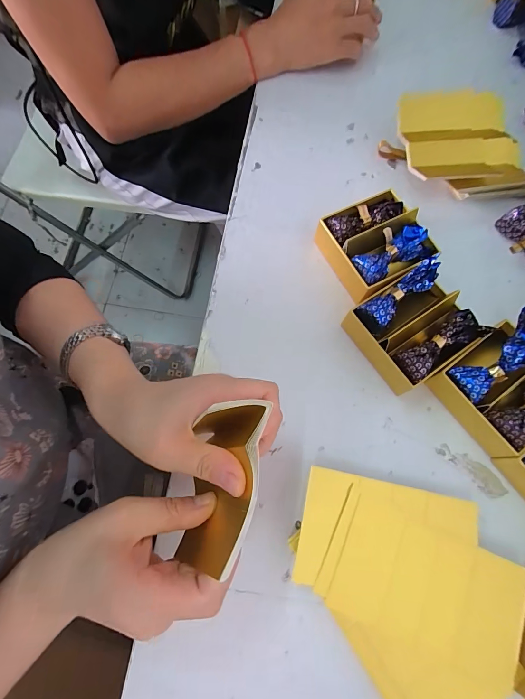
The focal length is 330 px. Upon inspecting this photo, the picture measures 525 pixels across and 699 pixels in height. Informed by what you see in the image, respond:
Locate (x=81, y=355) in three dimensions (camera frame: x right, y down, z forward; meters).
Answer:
(-0.141, 0.005, 0.259)

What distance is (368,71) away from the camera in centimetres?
46.8

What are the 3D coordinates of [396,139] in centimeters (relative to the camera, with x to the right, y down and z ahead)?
(15.4, -24.2, 39.4)

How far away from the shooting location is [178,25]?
0.514m

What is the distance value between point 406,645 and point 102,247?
3.337 feet

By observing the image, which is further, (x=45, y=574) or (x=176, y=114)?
(x=176, y=114)

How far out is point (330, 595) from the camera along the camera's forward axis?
0.230 meters

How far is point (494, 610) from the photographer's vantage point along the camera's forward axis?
23.1cm

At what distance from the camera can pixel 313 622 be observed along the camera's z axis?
0.241m

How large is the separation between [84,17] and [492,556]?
0.649 meters

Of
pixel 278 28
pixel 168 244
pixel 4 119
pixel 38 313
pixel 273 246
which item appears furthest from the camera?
pixel 4 119

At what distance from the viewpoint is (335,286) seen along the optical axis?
0.346 meters

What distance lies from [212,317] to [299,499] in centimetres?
18.2

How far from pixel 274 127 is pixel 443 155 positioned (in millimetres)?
199

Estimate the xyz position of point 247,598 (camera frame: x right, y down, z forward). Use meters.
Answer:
(-0.012, 0.190, 0.247)

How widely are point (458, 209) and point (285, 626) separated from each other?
1.445 ft

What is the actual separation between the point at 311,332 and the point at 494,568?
23.5 centimetres

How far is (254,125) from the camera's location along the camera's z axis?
1.350ft

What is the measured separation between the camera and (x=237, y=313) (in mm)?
331

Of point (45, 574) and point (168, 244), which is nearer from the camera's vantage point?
point (45, 574)

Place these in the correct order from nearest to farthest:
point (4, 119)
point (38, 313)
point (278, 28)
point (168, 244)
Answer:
point (38, 313), point (278, 28), point (168, 244), point (4, 119)

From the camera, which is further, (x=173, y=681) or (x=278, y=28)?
(x=278, y=28)

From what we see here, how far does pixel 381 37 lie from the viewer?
0.469m
